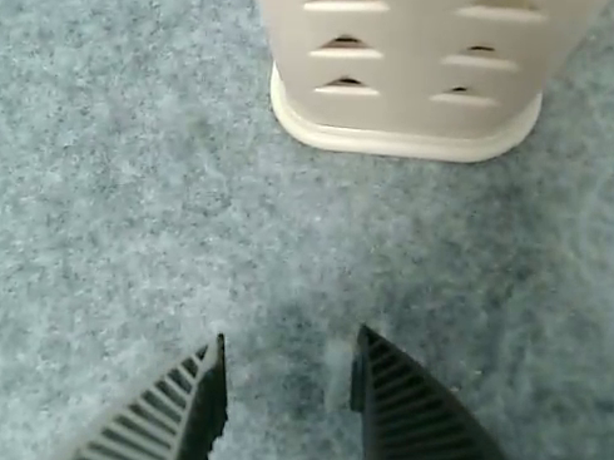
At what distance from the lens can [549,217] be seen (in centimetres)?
11.6

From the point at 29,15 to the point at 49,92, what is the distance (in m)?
0.019

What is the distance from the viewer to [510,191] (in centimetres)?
11.7

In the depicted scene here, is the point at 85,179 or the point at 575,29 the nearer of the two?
the point at 575,29

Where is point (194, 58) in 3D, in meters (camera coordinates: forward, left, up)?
(0.124, 0.024, 0.037)

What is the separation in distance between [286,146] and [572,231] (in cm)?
5.9

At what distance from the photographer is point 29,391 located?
0.116 meters

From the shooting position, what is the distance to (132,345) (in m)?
0.116

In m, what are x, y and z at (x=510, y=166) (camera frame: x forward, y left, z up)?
(0.118, -0.041, 0.013)

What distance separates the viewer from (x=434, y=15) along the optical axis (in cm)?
7.5

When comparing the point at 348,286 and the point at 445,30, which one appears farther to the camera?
the point at 348,286

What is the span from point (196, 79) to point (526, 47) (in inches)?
2.72

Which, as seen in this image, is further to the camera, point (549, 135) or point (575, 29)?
point (549, 135)

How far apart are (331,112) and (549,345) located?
0.203 feet

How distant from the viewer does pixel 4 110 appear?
12.4cm

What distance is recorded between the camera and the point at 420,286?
0.379 ft

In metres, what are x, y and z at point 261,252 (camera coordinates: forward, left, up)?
(0.117, 0.009, -0.005)

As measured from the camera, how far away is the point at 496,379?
0.113 metres

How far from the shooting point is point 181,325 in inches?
4.56

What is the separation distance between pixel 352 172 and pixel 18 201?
73mm

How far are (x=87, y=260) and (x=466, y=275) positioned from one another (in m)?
0.079
